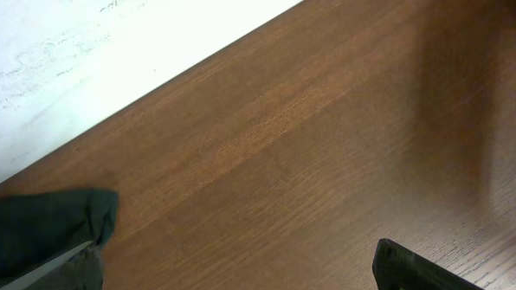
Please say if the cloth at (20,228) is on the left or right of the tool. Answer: Left
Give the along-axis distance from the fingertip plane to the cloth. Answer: 17.5 centimeters
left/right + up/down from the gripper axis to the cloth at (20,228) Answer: Left: 24.9 centimeters; down: 14.1 centimeters
